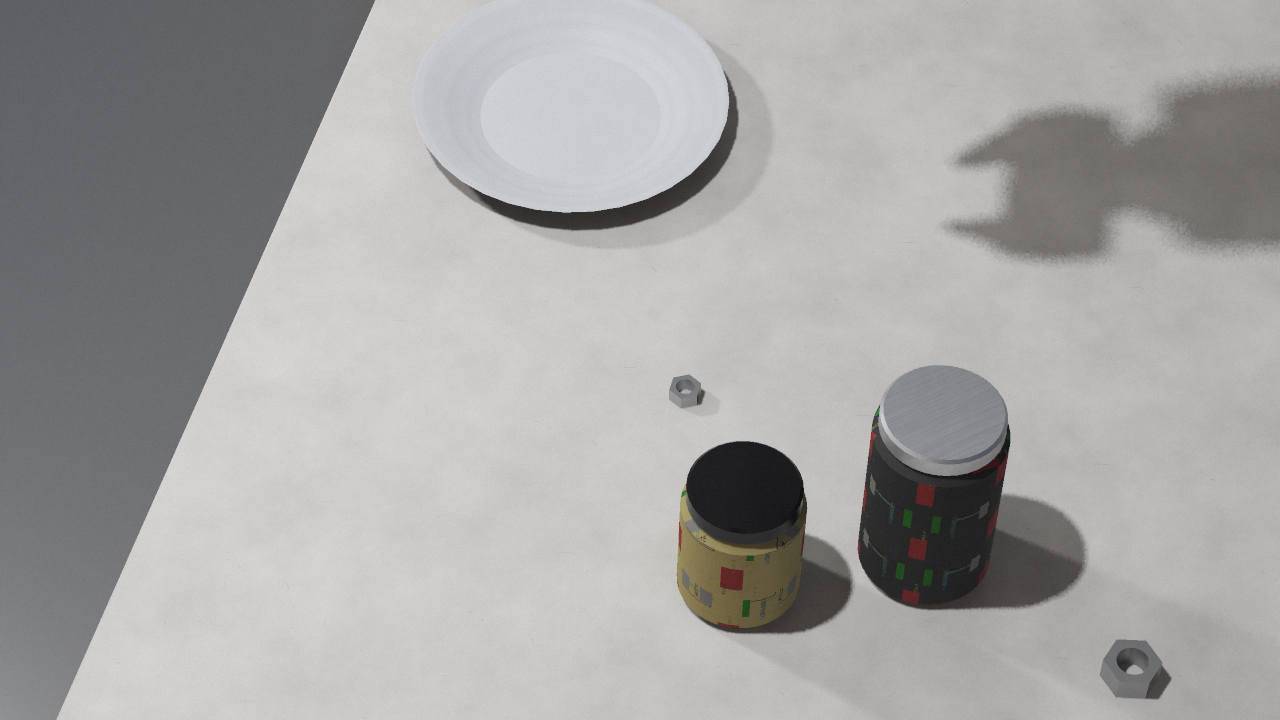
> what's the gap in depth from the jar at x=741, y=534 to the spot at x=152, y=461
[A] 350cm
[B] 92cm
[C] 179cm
B
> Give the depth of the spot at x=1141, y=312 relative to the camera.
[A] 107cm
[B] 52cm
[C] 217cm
C
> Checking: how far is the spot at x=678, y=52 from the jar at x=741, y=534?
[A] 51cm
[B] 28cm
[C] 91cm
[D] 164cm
A
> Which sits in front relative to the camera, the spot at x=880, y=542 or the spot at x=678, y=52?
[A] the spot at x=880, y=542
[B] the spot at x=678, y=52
A
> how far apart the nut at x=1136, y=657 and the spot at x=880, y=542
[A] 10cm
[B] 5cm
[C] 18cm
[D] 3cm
C
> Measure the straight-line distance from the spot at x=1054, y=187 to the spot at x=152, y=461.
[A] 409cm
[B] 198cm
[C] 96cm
C
